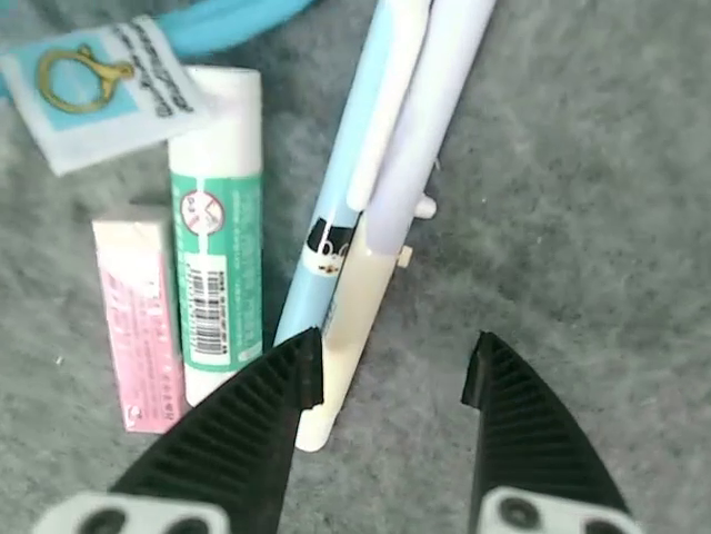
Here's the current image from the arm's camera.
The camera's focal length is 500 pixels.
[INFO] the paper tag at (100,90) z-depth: 9.3 cm
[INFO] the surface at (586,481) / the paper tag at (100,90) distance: 10.9 cm
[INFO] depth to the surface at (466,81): 11.6 cm
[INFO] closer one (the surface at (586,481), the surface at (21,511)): The surface at (586,481)
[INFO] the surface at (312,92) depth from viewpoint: 11.8 cm
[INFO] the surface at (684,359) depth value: 14.1 cm
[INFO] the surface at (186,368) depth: 12.7 cm
